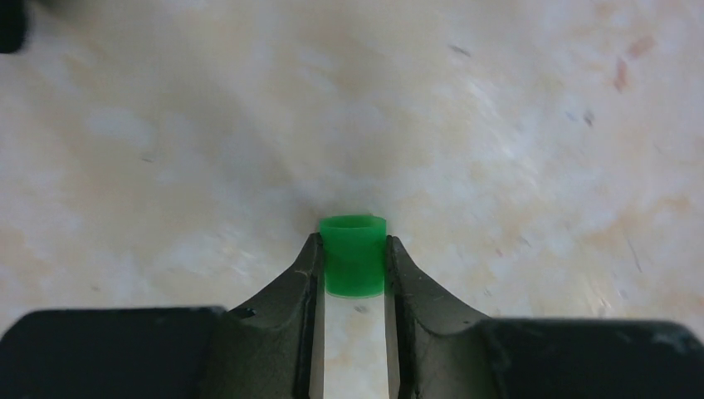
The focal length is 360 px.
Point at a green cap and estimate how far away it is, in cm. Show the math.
Location: (353, 233)
Edges: (352, 215), (352, 297)
Span in pixels = 297 − 215 = 82 px
Real span ≈ 3.2 cm
Distance from the camera = focal length × real span ÷ span in pixels = 360 × 3.2 ÷ 82 = 14.0 cm
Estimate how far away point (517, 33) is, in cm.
13.7
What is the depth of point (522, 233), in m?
0.157
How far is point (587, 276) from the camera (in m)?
0.164
